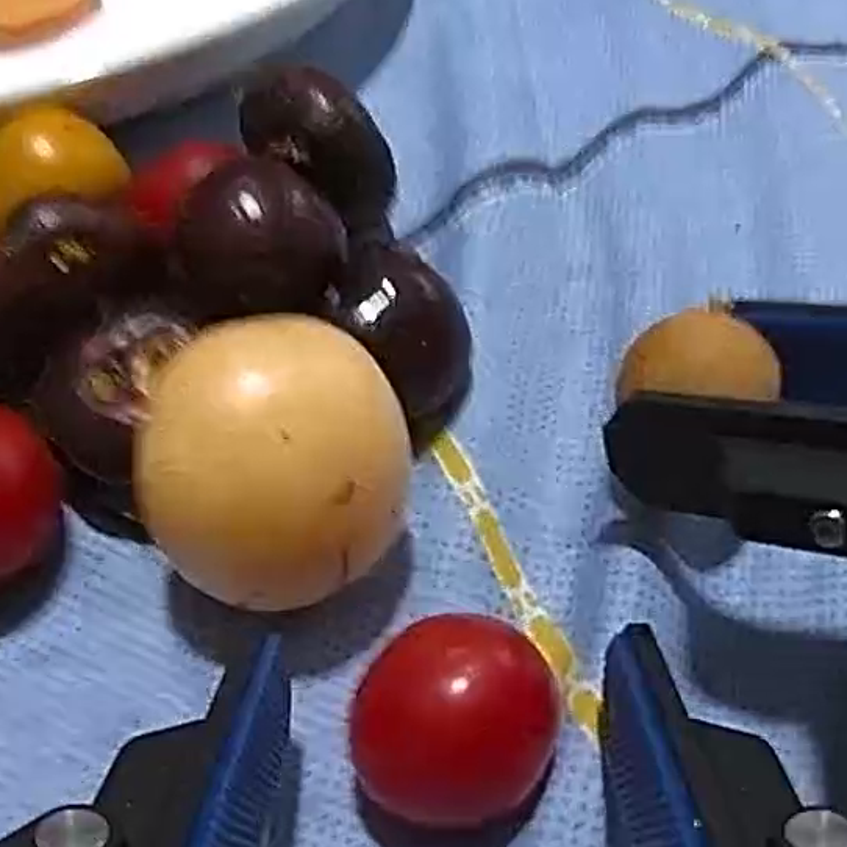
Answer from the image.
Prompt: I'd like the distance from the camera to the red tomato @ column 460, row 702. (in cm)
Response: 11.3

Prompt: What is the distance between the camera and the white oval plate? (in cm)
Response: 19.7

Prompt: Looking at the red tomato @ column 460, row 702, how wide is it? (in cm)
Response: 2.6

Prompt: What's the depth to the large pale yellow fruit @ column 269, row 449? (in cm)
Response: 12.5

